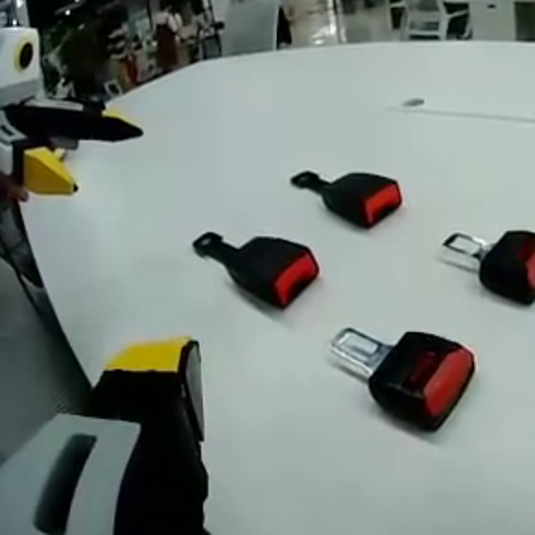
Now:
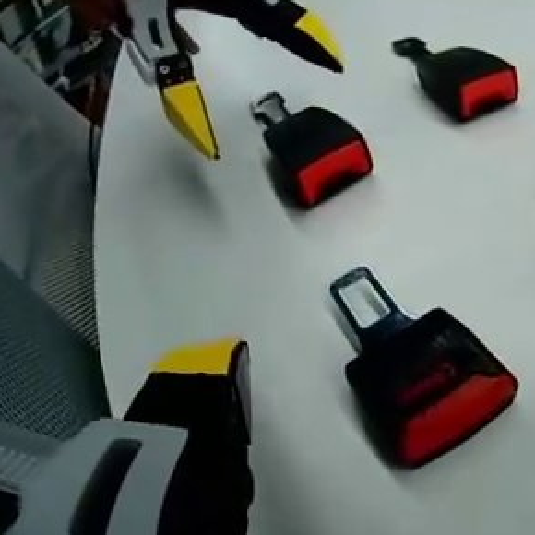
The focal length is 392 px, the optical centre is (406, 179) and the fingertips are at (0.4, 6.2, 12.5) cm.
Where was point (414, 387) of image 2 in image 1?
[414, 372]
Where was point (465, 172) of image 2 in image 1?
[383, 259]
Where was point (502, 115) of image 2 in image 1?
[395, 216]
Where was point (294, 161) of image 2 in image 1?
[266, 277]
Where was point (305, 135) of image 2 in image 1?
[262, 258]
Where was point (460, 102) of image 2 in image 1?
[365, 214]
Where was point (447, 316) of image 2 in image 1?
[415, 333]
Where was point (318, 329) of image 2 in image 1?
[327, 377]
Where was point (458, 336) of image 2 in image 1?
[428, 338]
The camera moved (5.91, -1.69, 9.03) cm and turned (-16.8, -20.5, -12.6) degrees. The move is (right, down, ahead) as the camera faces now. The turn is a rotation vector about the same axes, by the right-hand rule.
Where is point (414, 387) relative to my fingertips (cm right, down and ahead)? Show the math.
Match in image 1: (414, 372)
Lens distortion: large, but it has little effect on this depth
With the camera's turn undone = (414, 372) rotated by (16.8, 20.5, 12.6) degrees = (524, 263)
Parallax in y = 263 - 387 = -124 px
Pixels from centre = 263 - 179 = 84 px
Depth = (focal length * move down - pixels from centre * move ahead) / parallax = (392 * (-1.69) - 84 * 9.03) / (-124) = (-662.48 - 758.52) / (-124) = -1421 / (-124) = 11.5 cm
Right of the camera: about 0.3 cm
Down from the camera: about 6.8 cm
Offset = (right, down, depth) - fingertips = (0.3, 6.8, 11.5) - (0.4, 6.2, 12.5) = (-0.1, 0.6, -1.0) cm
Between the fingers? yes
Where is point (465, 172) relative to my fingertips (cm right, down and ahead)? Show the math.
Match in image 1: (383, 259)
Lens distortion: small
With the camera's turn undone = (383, 259) rotated by (16.8, 20.5, 12.6) degrees = (521, 152)
Parallax in x = 521 - 465 = 56 px
Pixels from centre = 521 - 406 = 115 px
Depth = (focal length * move right - pixels from centre * move ahead) / parallax = (392 * 5.91 - 115 * 9.03) / 56 = (2316.72 - 1038.45) / 56 = 1278.27 / 56 = 22.8 cm
Right of the camera = (x - centre x) * depth / focal length = (465 - 406) * 22.8 / 392 = 3.4 cm
Down from the camera = (y - centre y) * depth / focal length = (172 - 179) * 22.8 / 392 = -0.4 cm
Offset = (right, down, depth) - fingertips = (3.4, -0.4, 22.8) - (0.4, 6.2, 12.5) = (3.0, -6.6, 10.3) cm
Between the fingers? no
